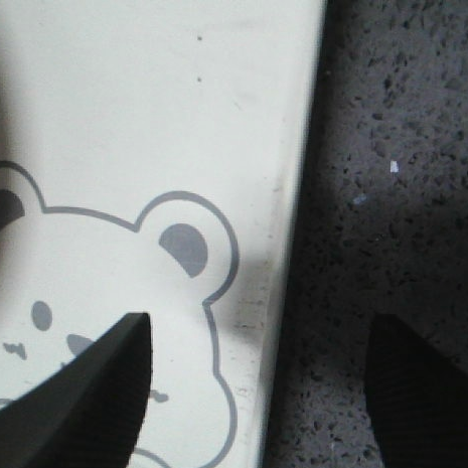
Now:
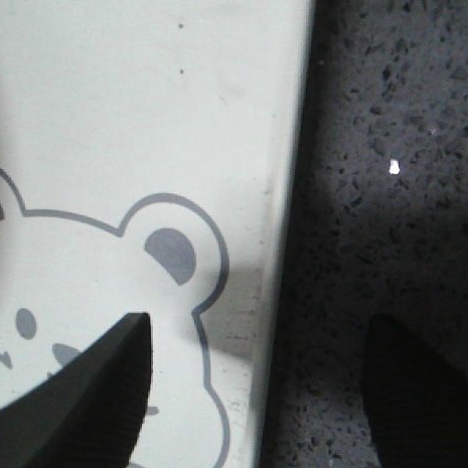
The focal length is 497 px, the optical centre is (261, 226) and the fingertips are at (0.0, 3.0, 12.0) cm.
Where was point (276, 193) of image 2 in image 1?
[285, 191]
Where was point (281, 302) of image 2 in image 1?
[287, 293]
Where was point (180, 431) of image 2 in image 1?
[189, 417]
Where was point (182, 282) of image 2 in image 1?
[194, 274]
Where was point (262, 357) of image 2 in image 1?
[269, 345]
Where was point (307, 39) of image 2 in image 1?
[316, 52]
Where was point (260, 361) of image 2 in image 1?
[267, 348]
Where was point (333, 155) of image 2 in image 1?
[338, 156]
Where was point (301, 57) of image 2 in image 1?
[310, 68]
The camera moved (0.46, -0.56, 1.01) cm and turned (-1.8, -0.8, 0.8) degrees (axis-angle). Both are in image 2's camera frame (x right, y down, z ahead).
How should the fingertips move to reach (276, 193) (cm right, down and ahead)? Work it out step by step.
Match in image 1: (285, 191)
Lens distortion: small
Without the rotation = (285, 191) rotated by (1.8, 0.8, -0.8) degrees = (291, 175)
Disparity in y = 175 − 193 = -18 px
Pixels from centre = 175 − 226 = -51 px
Depth = (focal length × move down − pixels from centre × move ahead) ÷ disparity = (497 × (-0.56) − (-51) × 1.01) ÷ (-18) = (-278.32 − (-51.51)) ÷ (-18) = -226.81 ÷ (-18) = 12.6 cm
Right of the camera = (x − centre x) × depth ÷ focal length = (276 − 261) × 12.6 ÷ 497 = 0.4 cm
Down from the camera = (y − centre y) × depth ÷ focal length = (193 − 226) × 12.6 ÷ 497 = -0.8 cm
From the fingertips = (right, down, depth) − fingertips = (0.4, -0.8, 12.6) − (0.0, 3.0, 12.0) = (0.4, -3.8, 0.6) cm
If I closed now, would that point be between the fingertips? no
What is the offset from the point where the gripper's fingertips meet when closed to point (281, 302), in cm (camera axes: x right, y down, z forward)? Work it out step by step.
Match in image 1: (287, 293)
Lens distortion: small
Without the rotation = (287, 293) rotated by (1.8, 0.8, -0.8) degrees = (295, 277)
Disparity in y = 277 − 302 = -25 px
Pixels from centre = 277 − 226 = 51 px
Depth = (focal length × move down − pixels from centre × move ahead) ÷ disparity = (497 × (-0.56) − 51 × 1.01) ÷ (-25) = (-278.32 − 51.51) ÷ (-25) = -329.83 ÷ (-25) = 13.2 cm
Right of the camera = (x − centre x) × depth ÷ focal length = (281 − 261) × 13.2 ÷ 497 = 0.5 cm
Down from the camera = (y − centre y) × depth ÷ focal length = (302 − 226) × 13.2 ÷ 497 = 2.0 cm
From the fingertips = (right, down, depth) − fingertips = (0.5, 2.0, 13.2) − (0.0, 3.0, 12.0) = (0.5, -1.0, 1.2) cm
If I closed now, would that point be between the fingertips? maybe
